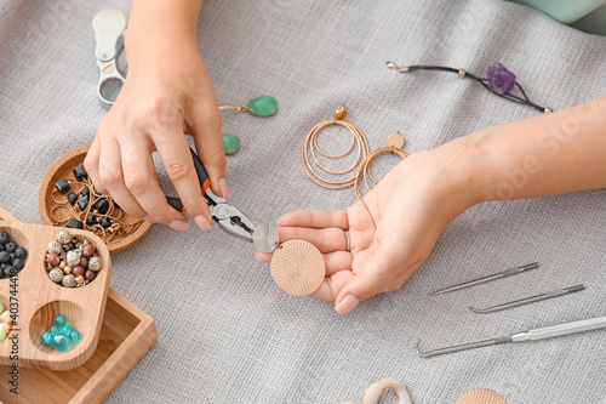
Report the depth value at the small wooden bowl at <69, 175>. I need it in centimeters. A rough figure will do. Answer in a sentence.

From the look of it, the small wooden bowl at <69, 175> is 75 centimeters from the camera.

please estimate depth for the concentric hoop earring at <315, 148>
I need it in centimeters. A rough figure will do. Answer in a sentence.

From the lens, the concentric hoop earring at <315, 148> is about 78 centimeters away.

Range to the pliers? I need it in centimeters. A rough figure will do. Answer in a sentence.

From the lens, the pliers are about 71 centimeters away.

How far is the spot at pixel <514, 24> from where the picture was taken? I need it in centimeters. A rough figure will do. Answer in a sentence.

Relative to the camera, the spot at pixel <514, 24> sits at a depth of 82 centimeters.

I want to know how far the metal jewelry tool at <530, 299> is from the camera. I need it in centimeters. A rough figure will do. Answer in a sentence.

The depth of the metal jewelry tool at <530, 299> is 73 centimeters.

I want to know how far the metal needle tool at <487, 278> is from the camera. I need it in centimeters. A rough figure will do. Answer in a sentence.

The z-distance from the camera to the metal needle tool at <487, 278> is 74 centimeters.

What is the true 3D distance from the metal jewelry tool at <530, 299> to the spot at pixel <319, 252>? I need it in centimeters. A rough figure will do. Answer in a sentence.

A string stretched from the metal jewelry tool at <530, 299> to the spot at pixel <319, 252> would measure 18 centimeters.

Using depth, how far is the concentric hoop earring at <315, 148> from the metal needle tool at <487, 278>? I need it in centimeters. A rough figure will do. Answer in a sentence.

A straight line from the concentric hoop earring at <315, 148> to the metal needle tool at <487, 278> would be 18 centimeters long.

